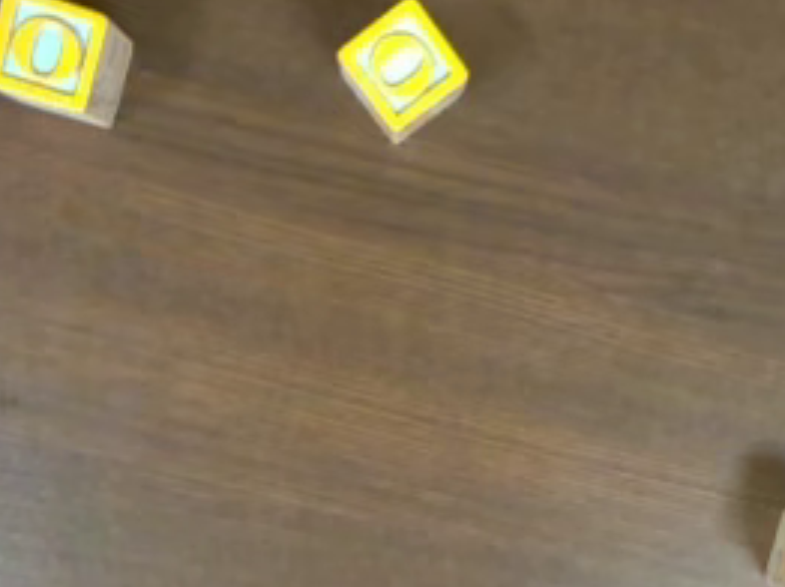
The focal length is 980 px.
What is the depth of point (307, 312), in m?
0.338
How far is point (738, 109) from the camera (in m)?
0.349
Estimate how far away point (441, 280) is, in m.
0.343
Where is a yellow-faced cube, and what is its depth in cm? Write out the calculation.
Location: (399, 67)
Edge pixels: (371, 28), (435, 111)
Apparent size = √((435 - 371)² + (111 - 28)²) = 105 px
Actual size ≈ 3.2 cm
Distance = focal length · actual size / apparent size = 980 · 3.2 / 105 = 29.9 cm
